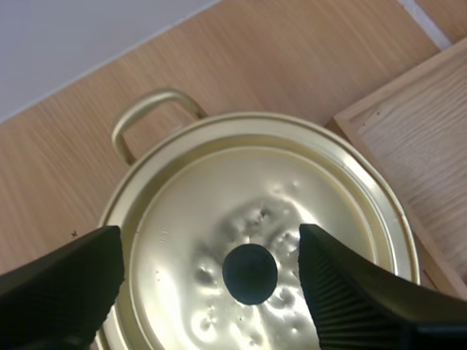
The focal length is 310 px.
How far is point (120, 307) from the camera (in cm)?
16.2
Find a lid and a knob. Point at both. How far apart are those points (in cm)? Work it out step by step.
Lid: pixel (262, 233), depth ≈ 16.5 cm
Knob: pixel (251, 273), depth ≈ 13.8 cm
Difference across the image ≈ 1.3 cm
Depth difference = 16.5 - 13.8 = 2.7 cm
Total distance = sqrt(difference across the image^2 + depth difference^2) = sqrt(1.3^2 + 2.7^2) = 3.0 cm
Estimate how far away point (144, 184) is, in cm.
17.5
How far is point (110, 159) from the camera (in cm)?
25.3
